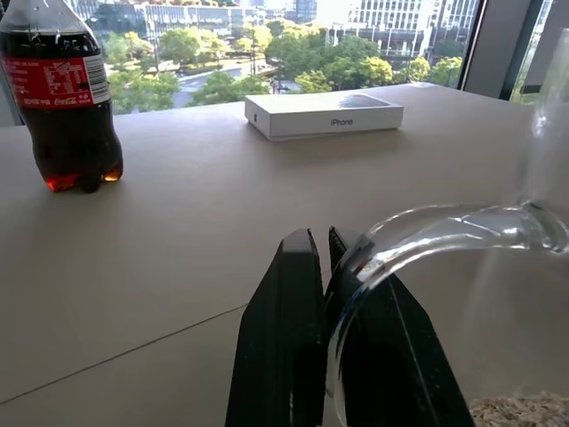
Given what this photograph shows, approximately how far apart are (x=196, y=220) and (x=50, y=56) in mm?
141

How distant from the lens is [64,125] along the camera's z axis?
0.820 ft

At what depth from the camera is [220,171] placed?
0.32m

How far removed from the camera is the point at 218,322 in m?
0.16

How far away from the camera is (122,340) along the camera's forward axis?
154mm

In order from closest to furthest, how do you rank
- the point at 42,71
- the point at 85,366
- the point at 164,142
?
the point at 85,366, the point at 42,71, the point at 164,142

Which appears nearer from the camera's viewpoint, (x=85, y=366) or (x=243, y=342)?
(x=243, y=342)

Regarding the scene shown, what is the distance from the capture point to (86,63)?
0.24 m

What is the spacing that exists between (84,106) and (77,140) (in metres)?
0.03

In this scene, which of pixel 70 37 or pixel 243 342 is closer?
pixel 243 342

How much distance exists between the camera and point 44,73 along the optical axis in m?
0.23

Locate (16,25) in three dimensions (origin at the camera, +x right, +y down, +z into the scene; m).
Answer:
(-0.179, -0.120, 0.229)

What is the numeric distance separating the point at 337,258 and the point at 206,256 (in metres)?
0.14

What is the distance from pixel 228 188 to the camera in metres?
0.29

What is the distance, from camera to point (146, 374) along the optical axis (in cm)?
13.9

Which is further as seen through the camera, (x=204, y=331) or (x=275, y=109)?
(x=275, y=109)

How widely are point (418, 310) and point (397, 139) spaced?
1.245ft

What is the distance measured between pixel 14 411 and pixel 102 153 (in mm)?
194

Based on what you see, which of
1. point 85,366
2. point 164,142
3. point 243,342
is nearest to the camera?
point 243,342

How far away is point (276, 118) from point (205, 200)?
0.491 ft

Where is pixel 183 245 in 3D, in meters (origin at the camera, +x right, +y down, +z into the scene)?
(-0.068, 0.020, 0.221)

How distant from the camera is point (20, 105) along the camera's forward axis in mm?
242

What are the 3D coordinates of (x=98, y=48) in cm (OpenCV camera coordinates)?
(-14.2, -11.8, 25.7)
